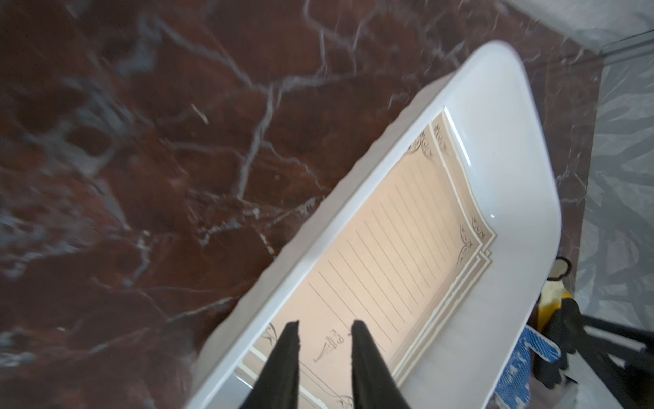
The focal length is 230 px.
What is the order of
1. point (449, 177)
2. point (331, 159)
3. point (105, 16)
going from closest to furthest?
point (105, 16)
point (331, 159)
point (449, 177)

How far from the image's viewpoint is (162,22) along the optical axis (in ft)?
0.449

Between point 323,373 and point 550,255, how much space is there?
27.2 centimetres

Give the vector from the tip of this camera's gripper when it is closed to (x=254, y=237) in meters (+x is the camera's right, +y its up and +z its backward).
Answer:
(-0.054, 0.026, -0.080)

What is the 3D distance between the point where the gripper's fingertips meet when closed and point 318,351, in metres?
0.137

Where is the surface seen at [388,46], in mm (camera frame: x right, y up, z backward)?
(59, 137, -213)

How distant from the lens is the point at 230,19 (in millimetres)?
153

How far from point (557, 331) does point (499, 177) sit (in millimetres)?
342

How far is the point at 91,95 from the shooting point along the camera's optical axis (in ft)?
0.414

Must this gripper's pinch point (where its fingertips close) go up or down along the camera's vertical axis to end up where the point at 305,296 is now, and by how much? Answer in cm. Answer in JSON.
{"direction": "down", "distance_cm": 2.4}

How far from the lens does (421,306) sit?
0.870 feet

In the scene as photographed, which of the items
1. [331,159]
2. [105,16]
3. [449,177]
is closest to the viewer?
[105,16]

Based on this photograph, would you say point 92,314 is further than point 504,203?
No

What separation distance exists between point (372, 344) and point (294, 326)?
3.1 cm

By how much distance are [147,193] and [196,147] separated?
0.039 metres

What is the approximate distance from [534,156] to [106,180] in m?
0.373

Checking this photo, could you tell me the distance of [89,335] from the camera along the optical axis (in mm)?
136

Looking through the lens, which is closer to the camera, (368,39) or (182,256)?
(182,256)

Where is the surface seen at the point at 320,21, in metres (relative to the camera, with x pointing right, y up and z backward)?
(-0.004, 0.134, -0.181)

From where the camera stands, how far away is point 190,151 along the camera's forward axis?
150 mm

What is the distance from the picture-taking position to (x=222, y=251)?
0.166 meters

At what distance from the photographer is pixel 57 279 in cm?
12.7

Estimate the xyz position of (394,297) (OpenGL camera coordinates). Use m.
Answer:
(0.074, -0.093, -0.244)

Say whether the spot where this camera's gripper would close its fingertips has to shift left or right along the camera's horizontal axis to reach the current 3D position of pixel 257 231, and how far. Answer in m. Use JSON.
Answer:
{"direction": "left", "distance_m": 0.052}

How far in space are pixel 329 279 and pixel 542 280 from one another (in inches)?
9.89

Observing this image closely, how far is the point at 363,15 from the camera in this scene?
0.198 meters
